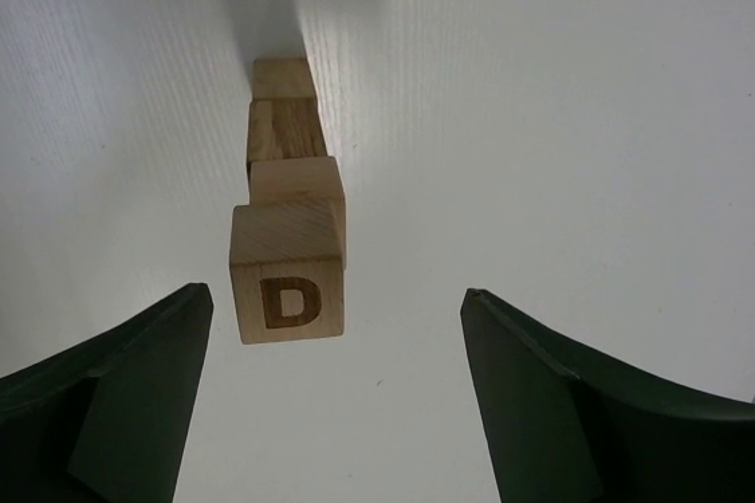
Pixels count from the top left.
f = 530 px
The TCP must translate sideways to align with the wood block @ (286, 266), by 1.2 centimeters left.
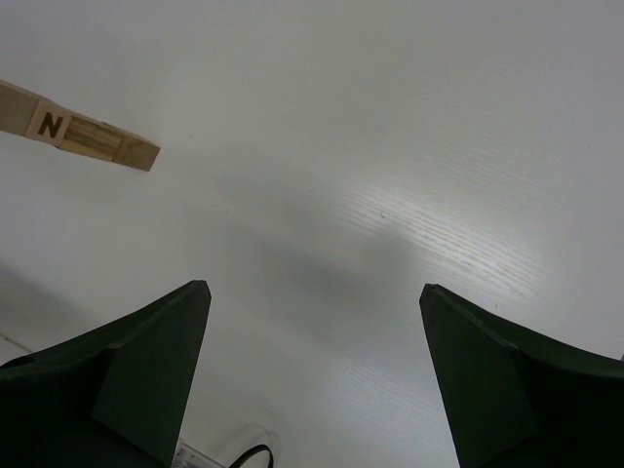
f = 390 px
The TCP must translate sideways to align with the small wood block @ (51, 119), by 19.9 centimeters left.
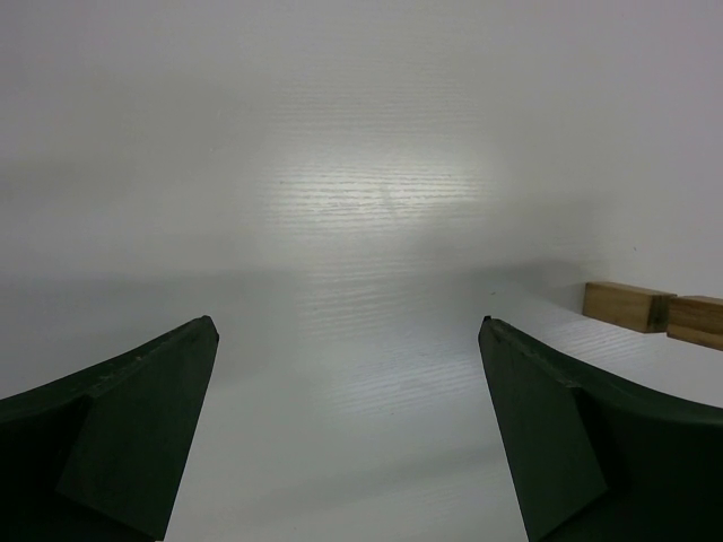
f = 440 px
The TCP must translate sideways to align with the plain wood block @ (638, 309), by 21.0 centimeters right.
